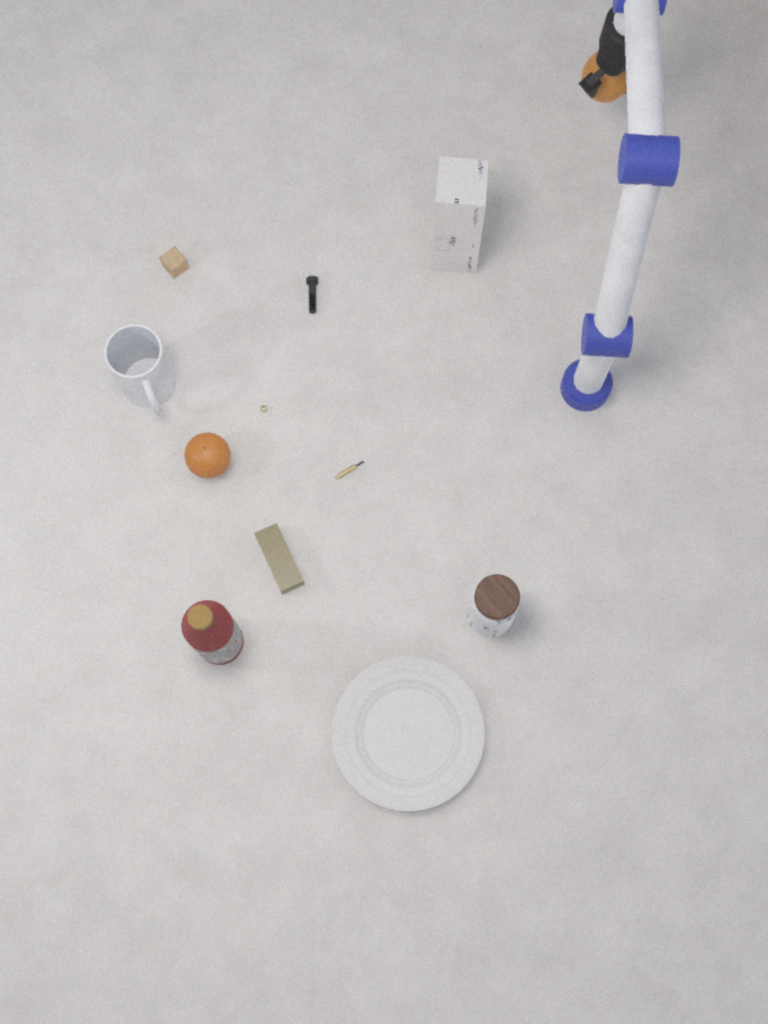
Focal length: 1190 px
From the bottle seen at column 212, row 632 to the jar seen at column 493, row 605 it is 0.35 metres.
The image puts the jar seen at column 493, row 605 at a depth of 1.51 metres.
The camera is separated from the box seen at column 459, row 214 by 1.62 metres.
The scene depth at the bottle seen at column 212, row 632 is 1.48 metres.
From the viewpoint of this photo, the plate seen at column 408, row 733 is 1.59 metres away.
